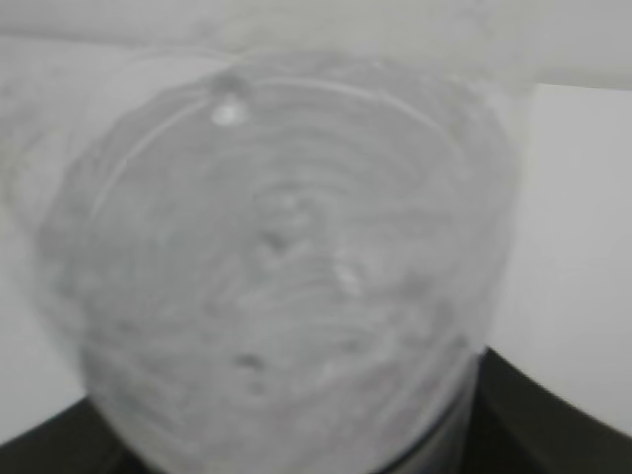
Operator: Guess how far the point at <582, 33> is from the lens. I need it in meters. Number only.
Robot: 0.323
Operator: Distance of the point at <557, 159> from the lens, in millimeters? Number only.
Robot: 278
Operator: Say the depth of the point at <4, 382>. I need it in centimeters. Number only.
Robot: 22.1
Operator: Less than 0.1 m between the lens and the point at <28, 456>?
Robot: Yep.
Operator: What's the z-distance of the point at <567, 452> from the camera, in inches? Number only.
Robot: 2.5
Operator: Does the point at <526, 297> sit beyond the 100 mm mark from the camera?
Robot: Yep.
